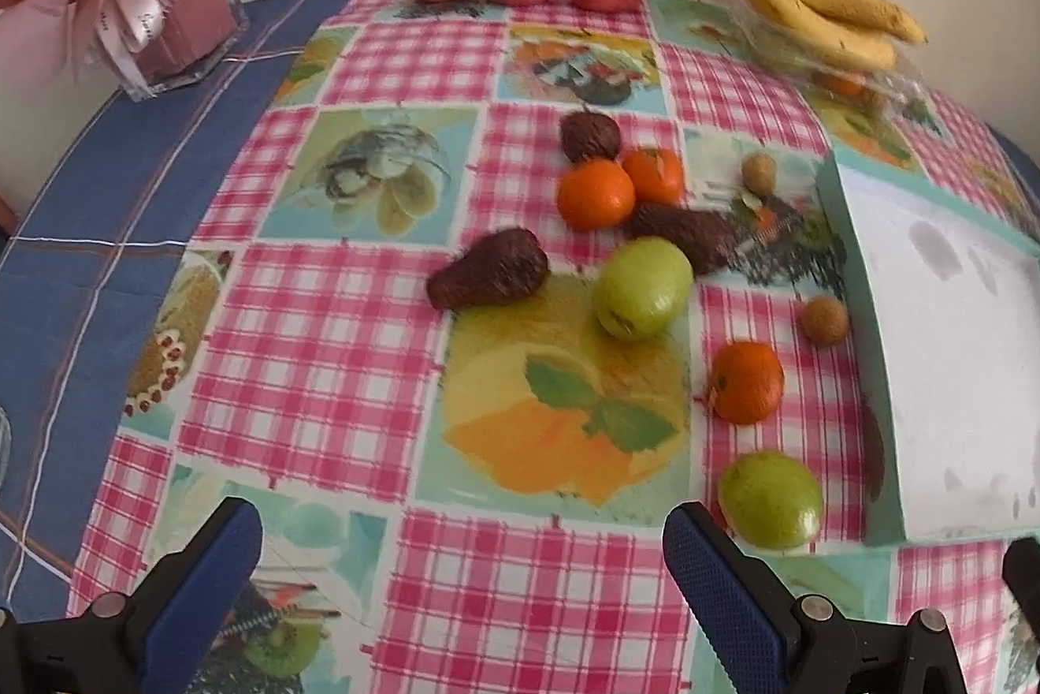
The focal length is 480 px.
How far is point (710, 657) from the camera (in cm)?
14.8
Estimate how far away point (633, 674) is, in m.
0.15
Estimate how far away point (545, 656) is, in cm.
15.8
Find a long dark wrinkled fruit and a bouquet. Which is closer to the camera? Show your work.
Long dark wrinkled fruit: pixel (504, 265), depth: about 20.1 cm
Bouquet: pixel (141, 1), depth: about 23.0 cm
Compare the depths: 20.1 < 23.0
Closer: long dark wrinkled fruit
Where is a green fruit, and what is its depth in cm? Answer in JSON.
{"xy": [767, 493], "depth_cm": 14.6}
